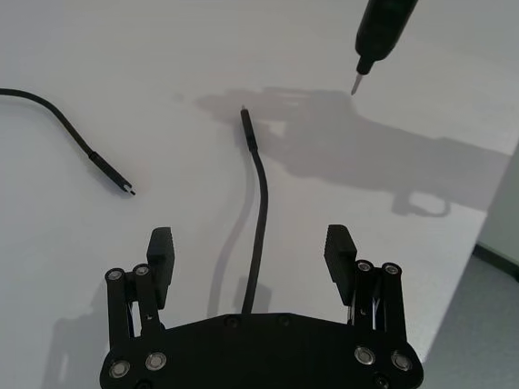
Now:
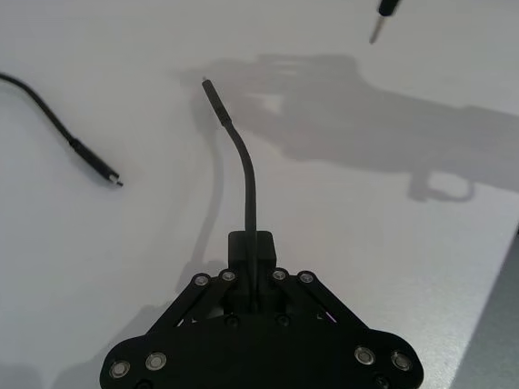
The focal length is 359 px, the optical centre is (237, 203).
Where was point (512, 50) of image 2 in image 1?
[479, 90]
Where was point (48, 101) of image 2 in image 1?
[68, 118]
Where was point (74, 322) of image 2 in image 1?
[91, 314]
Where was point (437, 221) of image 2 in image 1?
[417, 234]
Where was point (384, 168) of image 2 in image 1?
[370, 187]
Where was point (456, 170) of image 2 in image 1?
[433, 190]
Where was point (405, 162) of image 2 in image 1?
[389, 182]
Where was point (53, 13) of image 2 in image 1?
[72, 41]
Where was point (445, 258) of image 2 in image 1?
[425, 266]
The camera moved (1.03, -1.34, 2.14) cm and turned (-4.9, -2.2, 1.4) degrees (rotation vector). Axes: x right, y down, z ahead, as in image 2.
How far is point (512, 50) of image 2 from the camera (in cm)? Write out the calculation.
Same point in image 1: (479, 90)
Lens distortion: small
Corrected for the turn = (479, 90) rotated by (4.9, 2.2, -1.4) degrees = (505, 45)
Disparity in x = 505 − 512 = -7 px, too small to triangulate
Depth ≈ 30.2 cm
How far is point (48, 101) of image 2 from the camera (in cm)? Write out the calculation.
Same point in image 1: (68, 118)
Lens distortion: small
Corrected for the turn = (68, 118) rotated by (4.9, 2.2, -1.4) degrees = (78, 91)
Disparity in x = 78 − 48 = 30 px
Pixels from centre = 78 − 237 = -159 px
Depth = (focal length × move right − pixels from centre × move ahead) / disparity = (359 × 1.03 − (-159) × 2.14) / 30 = (369.77 − (-340.26)) / 30 = 710.03 / 30 = 23.7 cm
